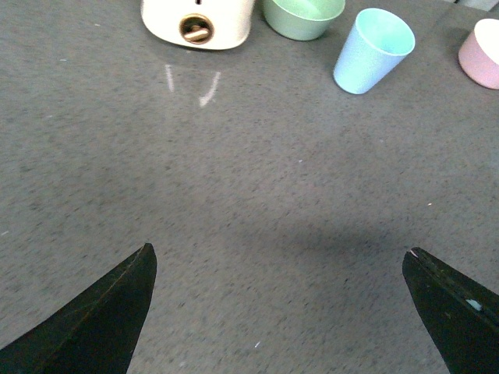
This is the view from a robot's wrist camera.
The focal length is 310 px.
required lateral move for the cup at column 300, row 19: right
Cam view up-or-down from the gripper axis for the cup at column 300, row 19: up
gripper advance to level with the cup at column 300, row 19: 38.3 cm
